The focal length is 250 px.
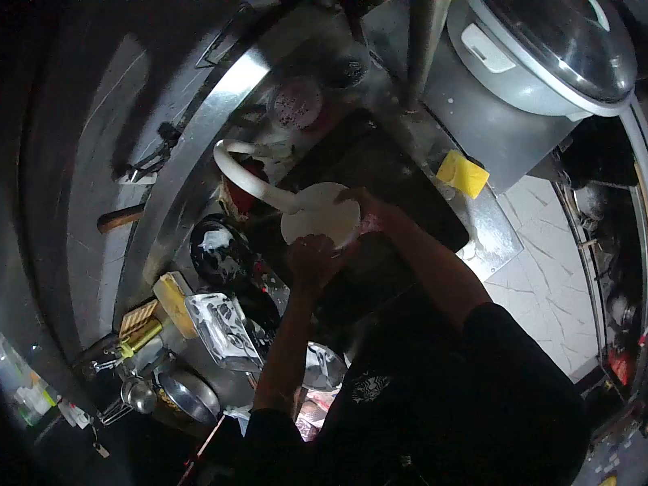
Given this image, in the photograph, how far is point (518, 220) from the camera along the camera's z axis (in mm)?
1164

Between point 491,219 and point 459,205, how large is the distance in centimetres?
9.0

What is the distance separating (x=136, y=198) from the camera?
449 millimetres

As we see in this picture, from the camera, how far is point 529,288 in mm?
1266

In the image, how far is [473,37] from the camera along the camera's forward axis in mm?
222

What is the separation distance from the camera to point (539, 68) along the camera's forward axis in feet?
0.573

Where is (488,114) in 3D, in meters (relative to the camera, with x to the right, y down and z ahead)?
(0.354, -0.286, 0.407)

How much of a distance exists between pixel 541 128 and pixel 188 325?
1280 millimetres

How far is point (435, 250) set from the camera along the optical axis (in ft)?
1.392

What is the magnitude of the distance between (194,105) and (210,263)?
45.0 cm

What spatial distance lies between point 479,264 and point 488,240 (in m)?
0.067

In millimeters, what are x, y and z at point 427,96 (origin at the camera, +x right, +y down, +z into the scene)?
(214, -318, 436)

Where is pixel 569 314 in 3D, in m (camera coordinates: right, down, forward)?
(2.037, 0.643, 1.256)

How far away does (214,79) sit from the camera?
35.6 cm

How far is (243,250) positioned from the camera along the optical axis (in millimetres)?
676

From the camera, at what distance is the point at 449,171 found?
1.471 ft
